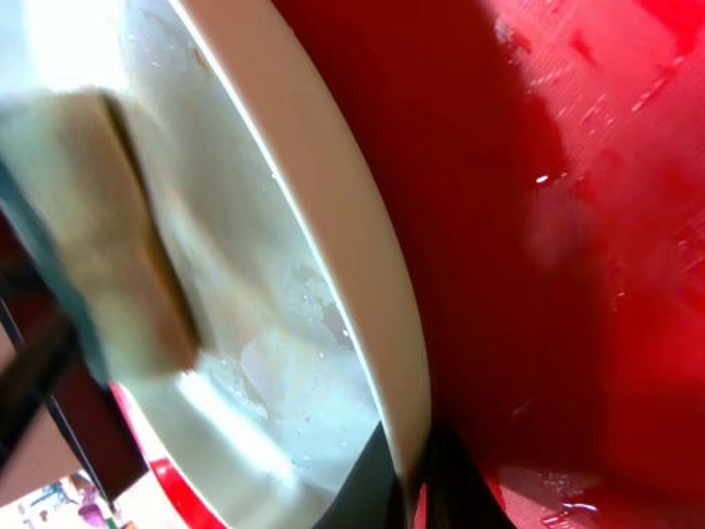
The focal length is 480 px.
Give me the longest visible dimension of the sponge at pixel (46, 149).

7.9 cm

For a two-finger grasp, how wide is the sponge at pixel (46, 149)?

3.2 cm

